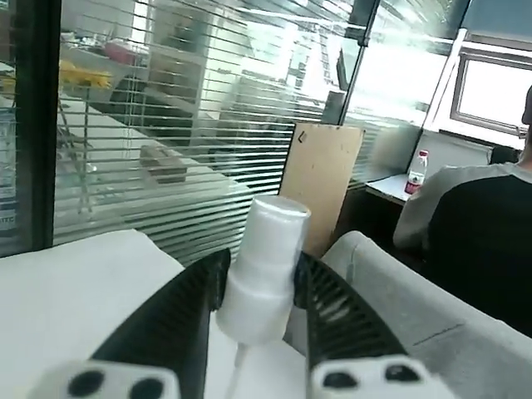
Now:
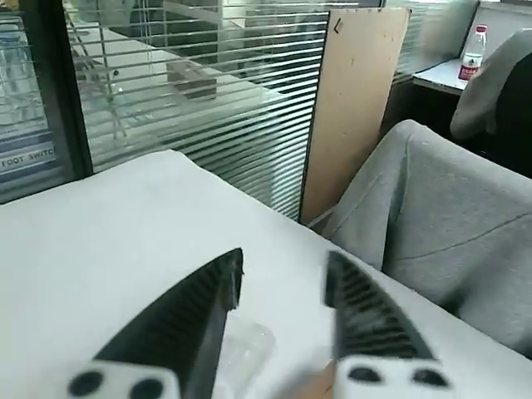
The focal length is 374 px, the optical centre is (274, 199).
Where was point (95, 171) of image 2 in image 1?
[54, 243]
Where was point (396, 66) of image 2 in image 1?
[351, 175]
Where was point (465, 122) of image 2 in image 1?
[404, 235]
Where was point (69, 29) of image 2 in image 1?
[59, 113]
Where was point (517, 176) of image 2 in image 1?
[444, 294]
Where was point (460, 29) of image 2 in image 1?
[407, 150]
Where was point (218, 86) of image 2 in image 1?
[187, 176]
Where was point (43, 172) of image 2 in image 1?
[1, 239]
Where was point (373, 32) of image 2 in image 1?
[332, 145]
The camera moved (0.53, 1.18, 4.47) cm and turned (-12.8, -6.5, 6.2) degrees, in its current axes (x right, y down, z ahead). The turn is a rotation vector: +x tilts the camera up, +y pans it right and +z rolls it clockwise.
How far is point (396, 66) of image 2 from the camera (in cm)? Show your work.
Same point in image 1: (351, 175)
Lens distortion: small
Without the rotation = (351, 175) rotated by (12.8, 6.5, -6.2) degrees = (393, 75)
Shift in y = 75 − 66 = 9 px, too small to triangulate
Depth ≈ 138.2 cm
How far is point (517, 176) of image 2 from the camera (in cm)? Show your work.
Same point in image 1: (444, 294)
Lens distortion: small
Without the rotation = (444, 294) rotated by (12.8, 6.5, -6.2) degrees = (498, 190)
Shift in x = 498 − 517 = -19 px
Pixels from centre = 498 − 274 = 224 px
Depth = (focal length × move right − pixels from centre × move ahead) ÷ shift = (374 × 0.53 − 224 × 4.47) ÷ (-19) = (198.22 − 1001.28) ÷ (-19) = -803.06 ÷ (-19) = 42.3 cm
